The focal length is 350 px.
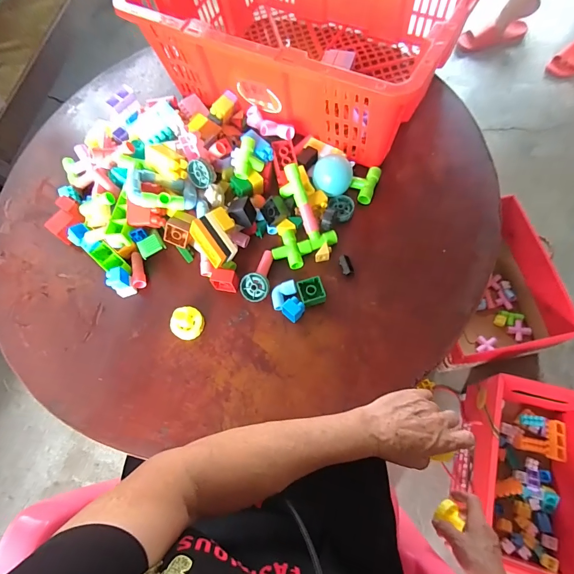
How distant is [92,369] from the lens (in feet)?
1.527

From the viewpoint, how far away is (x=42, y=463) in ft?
3.173

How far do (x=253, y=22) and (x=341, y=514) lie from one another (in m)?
0.918

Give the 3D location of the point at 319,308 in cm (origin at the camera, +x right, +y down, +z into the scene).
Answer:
(4.4, 3.3, 48.3)

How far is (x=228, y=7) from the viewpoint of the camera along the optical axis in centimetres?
72.1

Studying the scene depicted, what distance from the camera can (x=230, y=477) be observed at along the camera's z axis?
0.974ft

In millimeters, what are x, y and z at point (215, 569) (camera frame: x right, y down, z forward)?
(-51, 204, 233)

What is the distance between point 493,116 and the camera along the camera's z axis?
4.504 ft

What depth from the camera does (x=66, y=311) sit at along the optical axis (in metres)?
0.512

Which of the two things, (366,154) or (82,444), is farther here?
(82,444)

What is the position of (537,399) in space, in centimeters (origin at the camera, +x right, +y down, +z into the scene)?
(57.6, 26.4, 81.2)

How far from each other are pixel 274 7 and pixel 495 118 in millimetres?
985

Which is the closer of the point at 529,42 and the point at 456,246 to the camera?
the point at 456,246

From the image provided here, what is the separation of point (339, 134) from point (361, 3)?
1.127 feet

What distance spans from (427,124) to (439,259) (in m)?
0.255

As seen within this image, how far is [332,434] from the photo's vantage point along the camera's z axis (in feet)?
1.168

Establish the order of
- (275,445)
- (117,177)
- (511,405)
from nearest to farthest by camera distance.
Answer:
(275,445), (117,177), (511,405)

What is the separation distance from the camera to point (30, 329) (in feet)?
1.621

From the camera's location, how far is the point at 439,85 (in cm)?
64.5

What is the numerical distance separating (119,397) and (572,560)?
969mm

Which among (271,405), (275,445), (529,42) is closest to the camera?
(275,445)

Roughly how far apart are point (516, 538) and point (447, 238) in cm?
76.1

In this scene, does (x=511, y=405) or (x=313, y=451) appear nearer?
(x=313, y=451)
